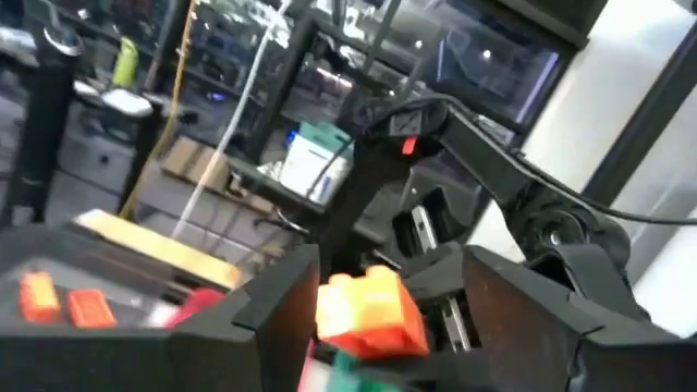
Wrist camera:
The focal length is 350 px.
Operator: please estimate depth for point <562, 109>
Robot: 288cm.
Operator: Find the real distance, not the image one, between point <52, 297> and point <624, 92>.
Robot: 347cm.
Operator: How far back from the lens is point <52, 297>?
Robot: 42cm.
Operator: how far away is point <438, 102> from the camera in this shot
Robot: 38cm.
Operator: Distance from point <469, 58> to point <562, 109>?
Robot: 89cm.
